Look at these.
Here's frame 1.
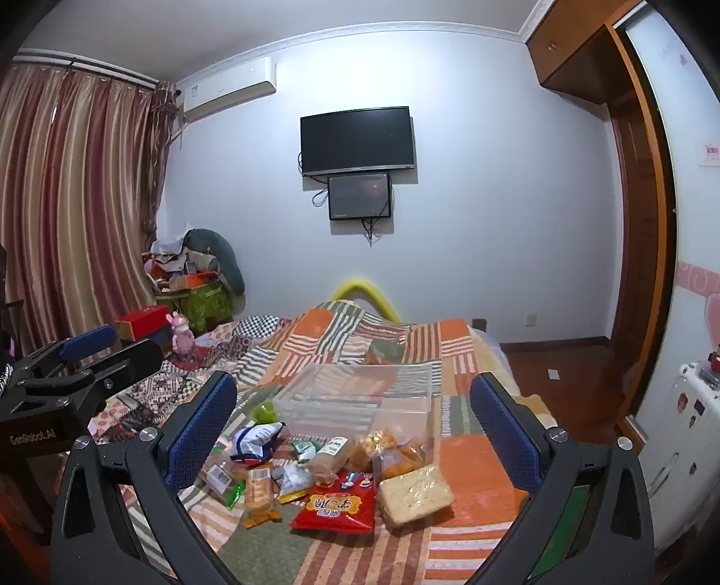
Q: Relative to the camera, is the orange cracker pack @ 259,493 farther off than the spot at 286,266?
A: no
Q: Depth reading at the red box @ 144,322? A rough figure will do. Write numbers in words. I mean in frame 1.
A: one hundred centimetres
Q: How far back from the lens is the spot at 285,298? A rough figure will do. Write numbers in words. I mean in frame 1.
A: one hundred ninety-six centimetres
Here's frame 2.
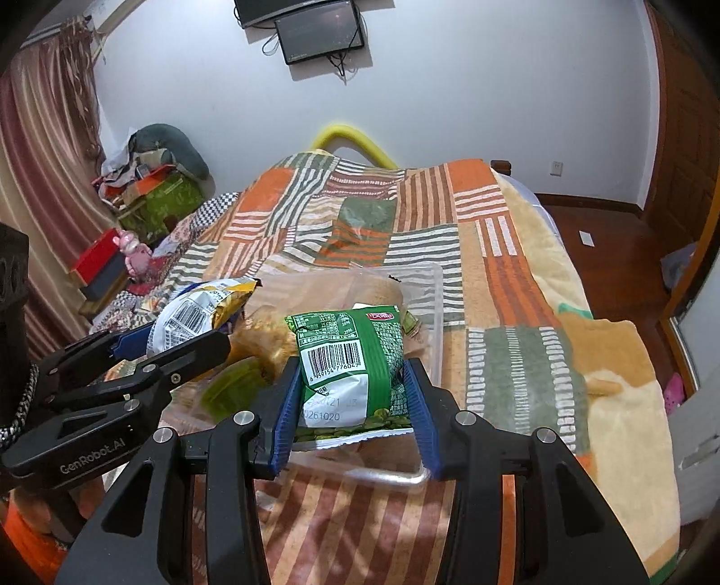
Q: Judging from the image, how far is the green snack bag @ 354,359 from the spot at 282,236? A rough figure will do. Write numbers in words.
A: forty-seven centimetres
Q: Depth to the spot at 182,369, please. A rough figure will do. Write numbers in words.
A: ten centimetres
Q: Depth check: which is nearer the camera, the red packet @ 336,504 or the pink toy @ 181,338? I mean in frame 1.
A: the red packet
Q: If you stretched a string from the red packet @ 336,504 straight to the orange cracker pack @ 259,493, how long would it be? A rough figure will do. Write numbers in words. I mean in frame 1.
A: ten centimetres
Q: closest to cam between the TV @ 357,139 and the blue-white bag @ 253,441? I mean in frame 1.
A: the blue-white bag
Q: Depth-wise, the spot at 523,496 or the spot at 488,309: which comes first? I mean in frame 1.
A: the spot at 523,496
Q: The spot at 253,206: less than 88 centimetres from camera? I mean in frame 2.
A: yes
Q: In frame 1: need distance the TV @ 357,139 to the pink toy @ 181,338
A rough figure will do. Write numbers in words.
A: one hundred fifty centimetres
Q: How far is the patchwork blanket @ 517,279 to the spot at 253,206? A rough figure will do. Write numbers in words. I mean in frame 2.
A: sixty centimetres
